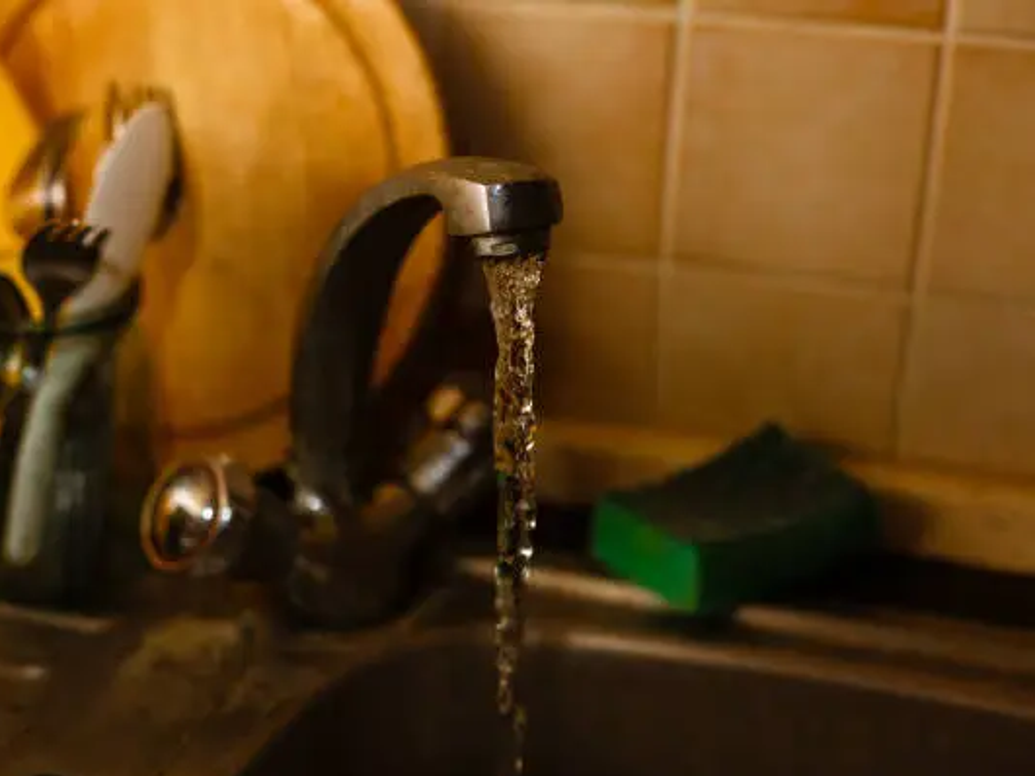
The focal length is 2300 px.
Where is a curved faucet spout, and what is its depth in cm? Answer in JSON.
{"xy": [369, 291], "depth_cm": 90.1}
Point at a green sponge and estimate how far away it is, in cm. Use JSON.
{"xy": [735, 525], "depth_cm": 93.9}
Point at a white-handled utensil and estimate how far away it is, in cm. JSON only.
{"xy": [112, 279], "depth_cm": 93.3}
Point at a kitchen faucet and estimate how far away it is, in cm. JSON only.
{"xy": [347, 416], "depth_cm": 92.8}
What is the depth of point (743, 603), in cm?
95.0
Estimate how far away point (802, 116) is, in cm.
96.5
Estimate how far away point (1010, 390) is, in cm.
97.7
